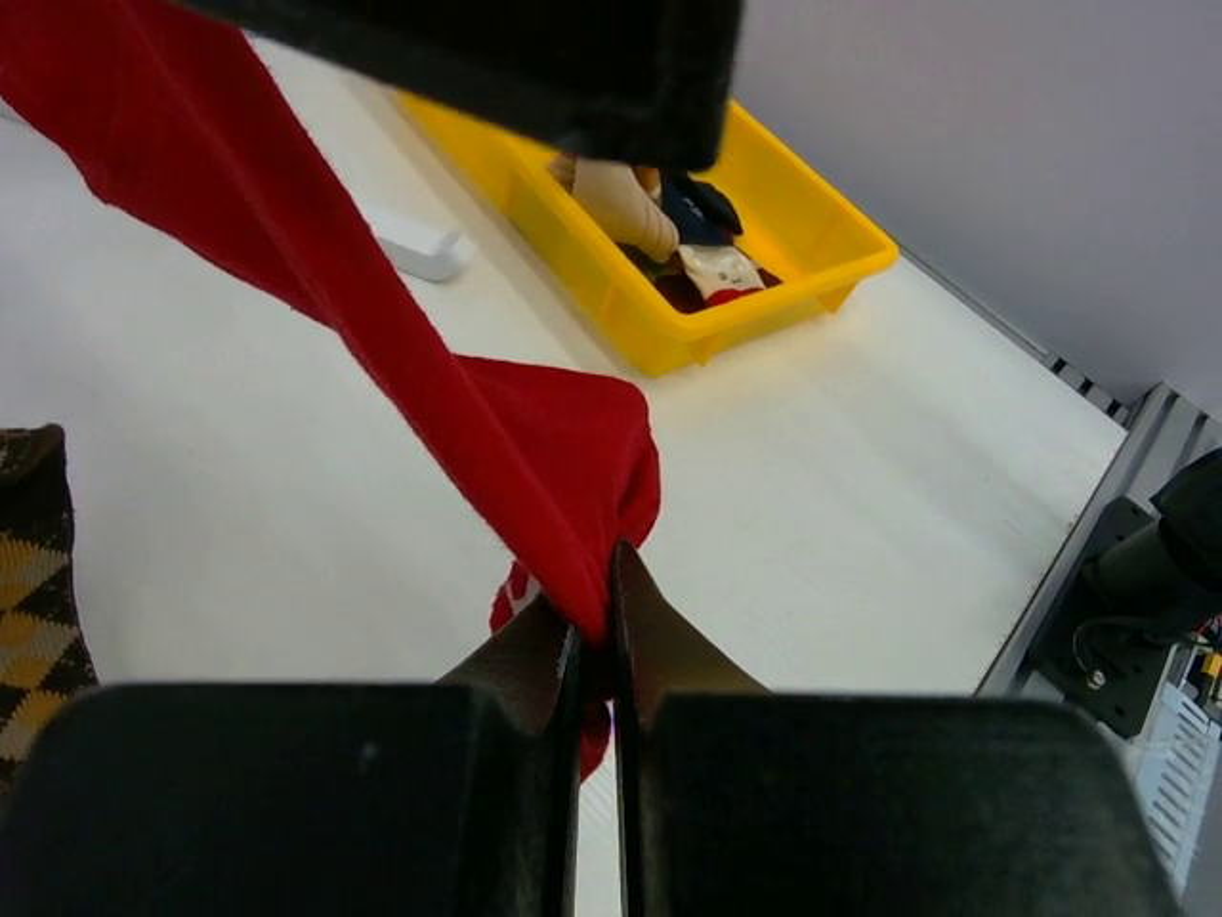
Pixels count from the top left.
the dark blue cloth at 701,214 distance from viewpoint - 571 millimetres
